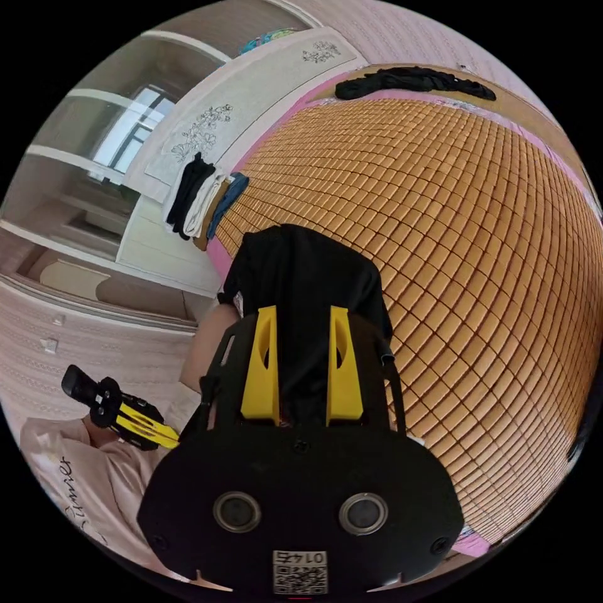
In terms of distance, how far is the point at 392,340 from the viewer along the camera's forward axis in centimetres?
22.9

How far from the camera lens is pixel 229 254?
53.0 centimetres

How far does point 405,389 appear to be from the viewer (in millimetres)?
204
